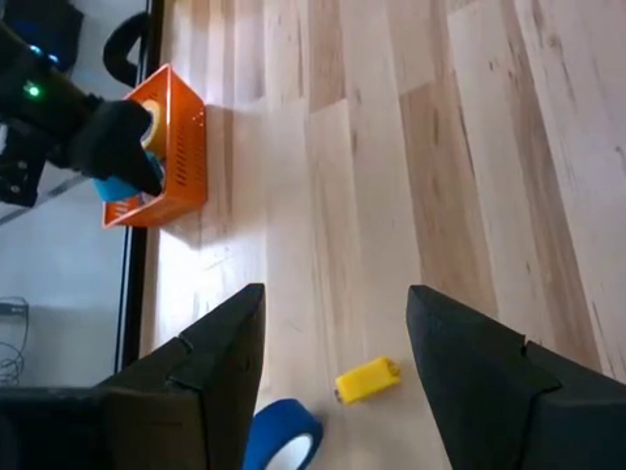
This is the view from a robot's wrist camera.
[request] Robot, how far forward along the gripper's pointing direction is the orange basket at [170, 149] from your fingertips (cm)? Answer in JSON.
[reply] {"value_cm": 31.5}
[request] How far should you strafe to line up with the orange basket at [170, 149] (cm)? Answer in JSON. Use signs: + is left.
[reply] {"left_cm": 13.7}
